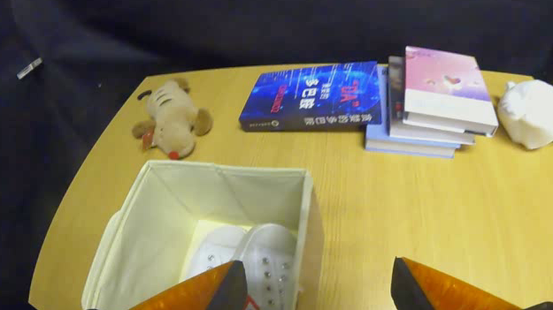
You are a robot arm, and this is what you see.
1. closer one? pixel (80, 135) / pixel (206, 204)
pixel (206, 204)
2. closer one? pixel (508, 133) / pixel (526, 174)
pixel (526, 174)
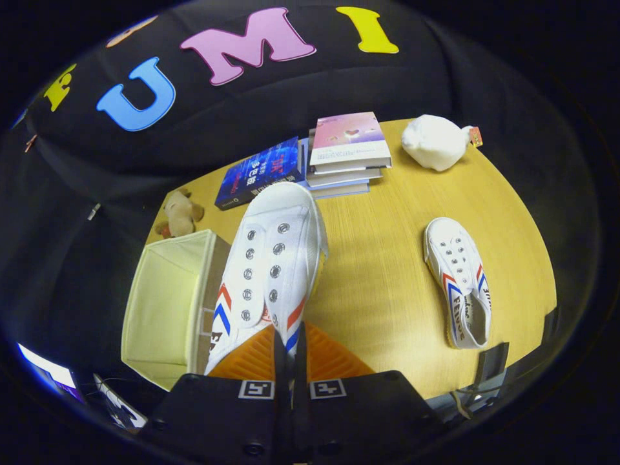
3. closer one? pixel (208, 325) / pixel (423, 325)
pixel (208, 325)
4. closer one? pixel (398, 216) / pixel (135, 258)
pixel (398, 216)
